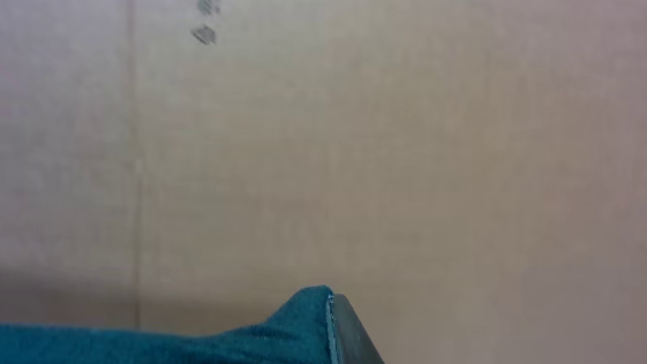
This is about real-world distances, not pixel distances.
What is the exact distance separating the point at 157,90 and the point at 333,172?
0.477ft

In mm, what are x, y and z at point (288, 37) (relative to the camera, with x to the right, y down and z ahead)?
(-25, -103, 264)

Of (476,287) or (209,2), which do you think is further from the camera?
(476,287)

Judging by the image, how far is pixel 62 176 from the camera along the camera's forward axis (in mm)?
278

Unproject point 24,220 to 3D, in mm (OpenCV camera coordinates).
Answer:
(-231, 30, 286)

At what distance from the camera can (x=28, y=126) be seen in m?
0.26

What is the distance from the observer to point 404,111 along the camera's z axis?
29.5 centimetres

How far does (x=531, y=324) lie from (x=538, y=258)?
0.266 feet

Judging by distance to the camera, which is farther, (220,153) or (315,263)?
(315,263)

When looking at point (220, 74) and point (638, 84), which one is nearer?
point (220, 74)

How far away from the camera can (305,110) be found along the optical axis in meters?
0.28

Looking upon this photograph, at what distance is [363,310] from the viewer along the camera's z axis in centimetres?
36.1

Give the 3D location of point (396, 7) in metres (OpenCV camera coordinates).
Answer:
(0.052, -0.125, 0.266)

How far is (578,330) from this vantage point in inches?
15.91

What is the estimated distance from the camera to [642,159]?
0.34 metres

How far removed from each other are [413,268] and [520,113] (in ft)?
0.54

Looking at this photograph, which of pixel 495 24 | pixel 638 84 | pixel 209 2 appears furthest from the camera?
pixel 638 84

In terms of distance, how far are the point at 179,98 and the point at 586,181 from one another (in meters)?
0.36

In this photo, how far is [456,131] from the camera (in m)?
0.31

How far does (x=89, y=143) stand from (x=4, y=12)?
0.307ft

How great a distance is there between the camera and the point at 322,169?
0.998 ft

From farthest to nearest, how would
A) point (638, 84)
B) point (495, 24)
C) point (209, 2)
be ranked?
point (638, 84), point (495, 24), point (209, 2)

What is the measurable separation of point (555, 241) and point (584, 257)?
4.1 centimetres
